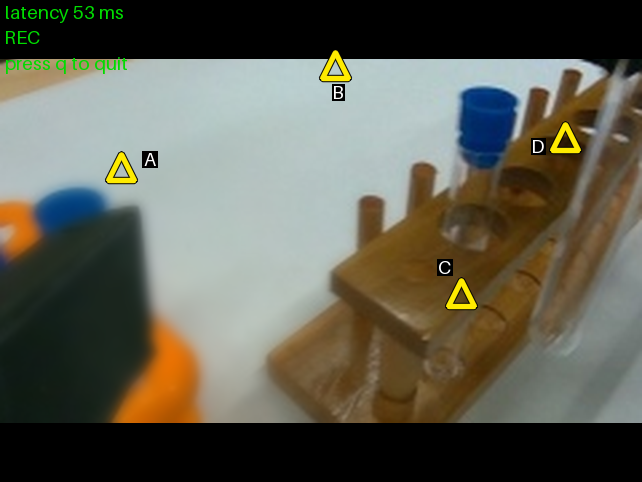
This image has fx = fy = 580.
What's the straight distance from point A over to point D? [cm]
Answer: 24.3 cm.
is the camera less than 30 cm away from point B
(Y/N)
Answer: N.
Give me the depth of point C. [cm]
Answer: 15.9 cm.
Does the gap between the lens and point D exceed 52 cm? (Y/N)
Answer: N.
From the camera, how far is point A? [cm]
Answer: 34.2 cm.
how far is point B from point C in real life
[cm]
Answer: 32.2 cm.
